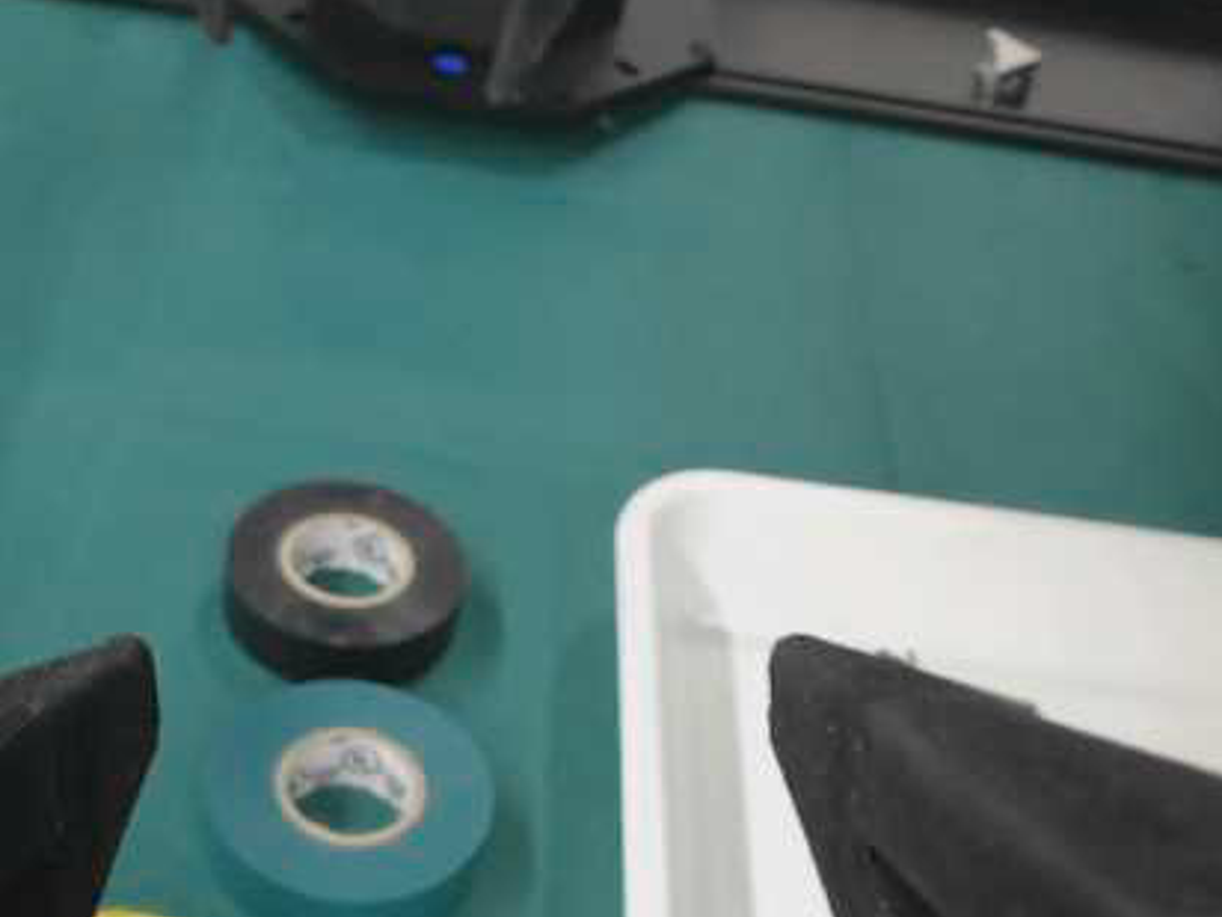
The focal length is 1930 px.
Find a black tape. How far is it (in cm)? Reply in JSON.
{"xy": [345, 571], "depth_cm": 52.5}
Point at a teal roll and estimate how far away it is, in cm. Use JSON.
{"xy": [351, 793], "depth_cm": 48.2}
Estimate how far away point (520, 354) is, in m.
0.625
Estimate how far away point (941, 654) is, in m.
0.552
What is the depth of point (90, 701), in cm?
13.8
